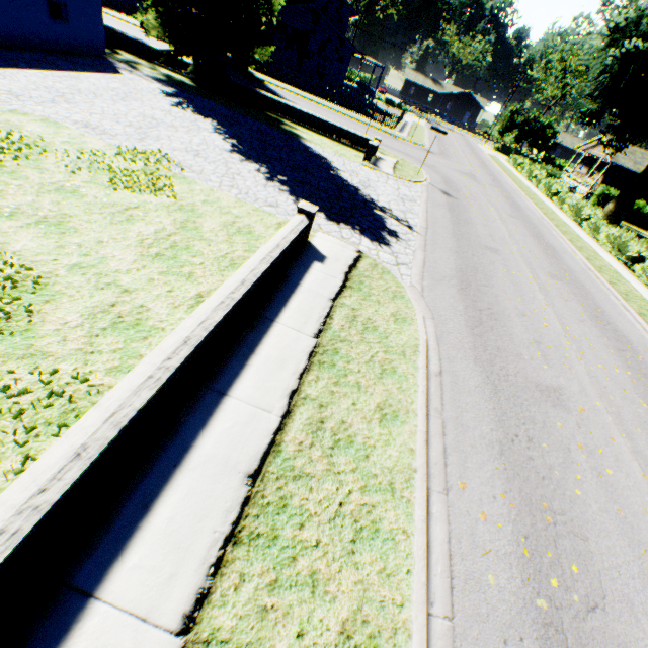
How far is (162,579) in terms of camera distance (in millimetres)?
2836

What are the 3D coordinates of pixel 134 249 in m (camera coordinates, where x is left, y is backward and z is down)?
(3.62, -6.18, -1.42)

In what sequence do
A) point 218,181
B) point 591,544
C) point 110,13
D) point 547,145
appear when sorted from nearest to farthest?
point 591,544 → point 218,181 → point 110,13 → point 547,145

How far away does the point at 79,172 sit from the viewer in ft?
25.0

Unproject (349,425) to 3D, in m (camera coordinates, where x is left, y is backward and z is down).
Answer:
(-0.37, -4.63, 1.45)

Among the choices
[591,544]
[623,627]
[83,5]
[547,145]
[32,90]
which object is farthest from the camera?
[547,145]

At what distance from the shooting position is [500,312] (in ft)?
30.0

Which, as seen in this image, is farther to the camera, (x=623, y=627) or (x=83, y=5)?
(x=83, y=5)

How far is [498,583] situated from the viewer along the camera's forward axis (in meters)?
3.79

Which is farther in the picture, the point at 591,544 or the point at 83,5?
the point at 83,5

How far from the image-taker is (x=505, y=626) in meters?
3.49

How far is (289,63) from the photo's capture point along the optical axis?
34750 millimetres

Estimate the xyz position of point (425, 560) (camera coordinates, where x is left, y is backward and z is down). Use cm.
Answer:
(-114, -362, 264)

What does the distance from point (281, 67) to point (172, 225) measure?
1477 inches

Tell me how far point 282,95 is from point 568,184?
129 feet

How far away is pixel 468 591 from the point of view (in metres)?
3.63

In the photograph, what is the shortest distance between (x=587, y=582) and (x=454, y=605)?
6.82 ft

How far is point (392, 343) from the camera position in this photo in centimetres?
636

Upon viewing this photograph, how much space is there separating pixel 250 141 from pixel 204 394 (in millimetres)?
13189

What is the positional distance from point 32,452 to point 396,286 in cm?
720

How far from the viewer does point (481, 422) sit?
567 cm

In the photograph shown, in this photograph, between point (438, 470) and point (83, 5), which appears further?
point (83, 5)

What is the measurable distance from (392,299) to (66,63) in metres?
17.7
